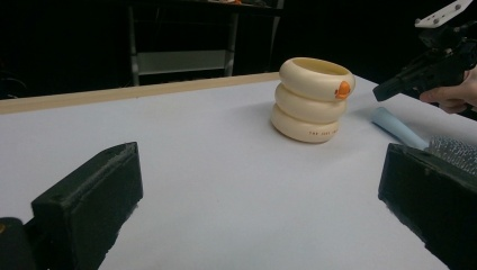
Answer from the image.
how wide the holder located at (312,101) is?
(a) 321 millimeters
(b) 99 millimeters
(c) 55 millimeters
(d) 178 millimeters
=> (b) 99 millimeters
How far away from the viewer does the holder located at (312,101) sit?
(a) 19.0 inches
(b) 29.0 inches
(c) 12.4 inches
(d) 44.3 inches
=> (c) 12.4 inches
